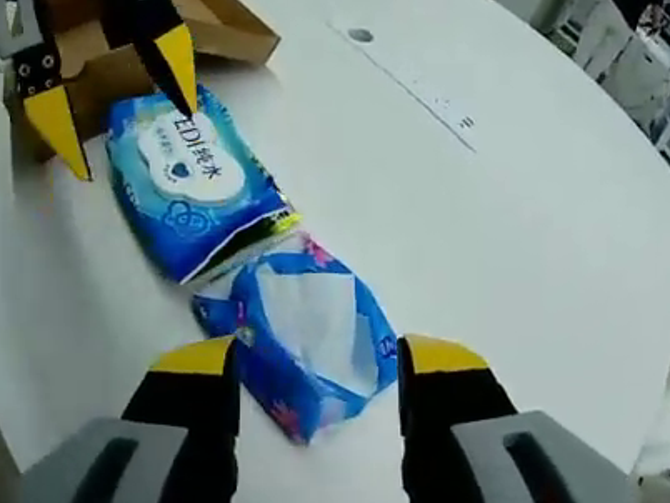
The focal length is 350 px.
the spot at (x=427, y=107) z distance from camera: 0.406 meters
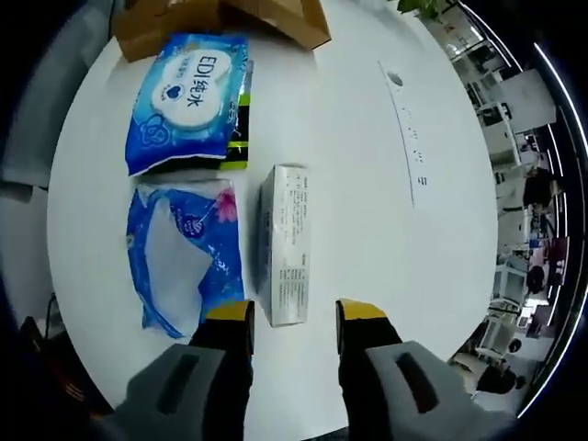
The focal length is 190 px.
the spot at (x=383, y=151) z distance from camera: 0.238 meters
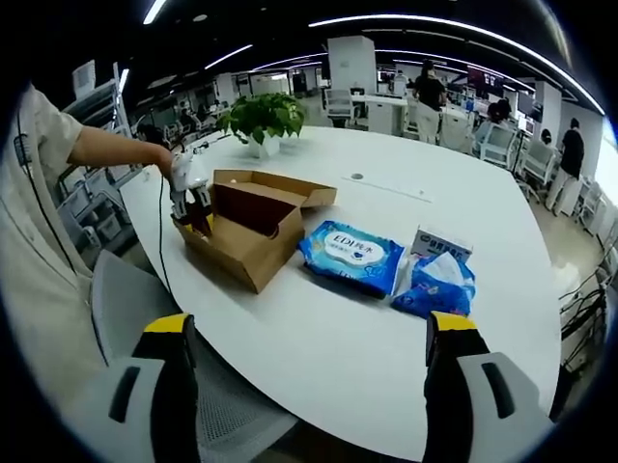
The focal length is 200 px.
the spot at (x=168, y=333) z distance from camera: 0.071 meters
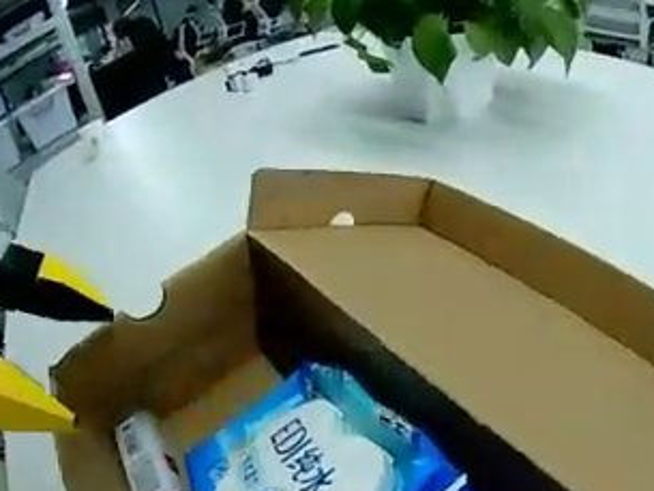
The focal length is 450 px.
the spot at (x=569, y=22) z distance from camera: 0.433 meters
